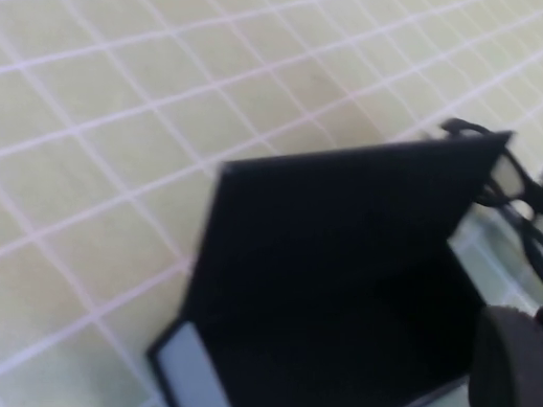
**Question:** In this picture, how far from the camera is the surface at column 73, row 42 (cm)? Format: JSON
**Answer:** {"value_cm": 32.0}

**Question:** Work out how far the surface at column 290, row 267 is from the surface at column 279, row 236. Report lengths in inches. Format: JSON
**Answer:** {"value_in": 0.9}

